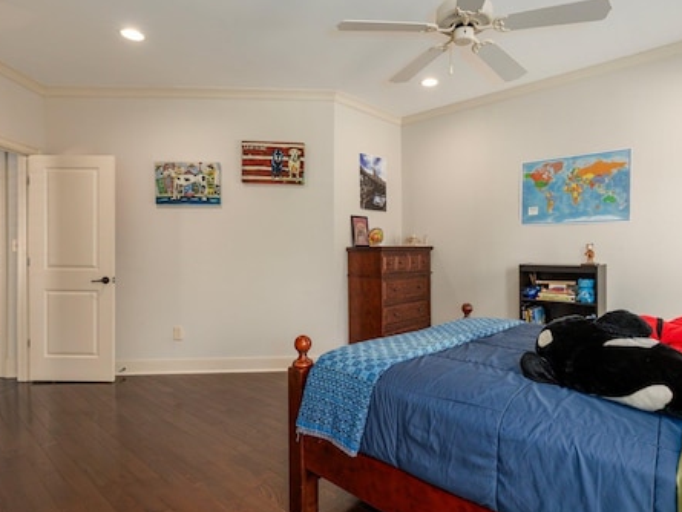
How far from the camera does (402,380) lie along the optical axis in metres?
1.56

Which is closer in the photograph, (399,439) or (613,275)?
(399,439)

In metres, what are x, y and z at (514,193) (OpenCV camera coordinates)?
(1.75, -0.62, 3.95)

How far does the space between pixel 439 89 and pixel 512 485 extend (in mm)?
3679

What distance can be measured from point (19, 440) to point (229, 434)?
4.14 ft

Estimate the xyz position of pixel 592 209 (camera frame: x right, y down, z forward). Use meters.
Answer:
(2.24, -0.41, 3.45)

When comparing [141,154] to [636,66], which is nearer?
[636,66]

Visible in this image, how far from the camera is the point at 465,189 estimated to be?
434 centimetres

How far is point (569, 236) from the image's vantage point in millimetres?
3586

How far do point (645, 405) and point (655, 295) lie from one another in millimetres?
2598

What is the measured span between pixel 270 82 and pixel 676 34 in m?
3.33

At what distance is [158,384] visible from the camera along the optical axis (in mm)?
3711

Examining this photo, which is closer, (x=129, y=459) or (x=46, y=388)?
(x=129, y=459)

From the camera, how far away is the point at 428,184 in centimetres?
466

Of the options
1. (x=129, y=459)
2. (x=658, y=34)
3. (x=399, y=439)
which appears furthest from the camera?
(x=658, y=34)

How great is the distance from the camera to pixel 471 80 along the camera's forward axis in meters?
3.76

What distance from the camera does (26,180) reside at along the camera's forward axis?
12.8 ft

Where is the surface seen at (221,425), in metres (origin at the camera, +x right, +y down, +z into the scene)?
(-0.79, 1.14, 2.77)

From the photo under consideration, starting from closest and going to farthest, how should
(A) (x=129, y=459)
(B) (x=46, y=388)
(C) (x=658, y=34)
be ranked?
(A) (x=129, y=459), (C) (x=658, y=34), (B) (x=46, y=388)

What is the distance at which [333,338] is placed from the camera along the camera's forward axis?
4180 mm

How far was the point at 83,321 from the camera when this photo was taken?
152 inches

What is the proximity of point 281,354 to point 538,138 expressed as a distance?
330cm

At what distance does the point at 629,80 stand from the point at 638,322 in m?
2.55
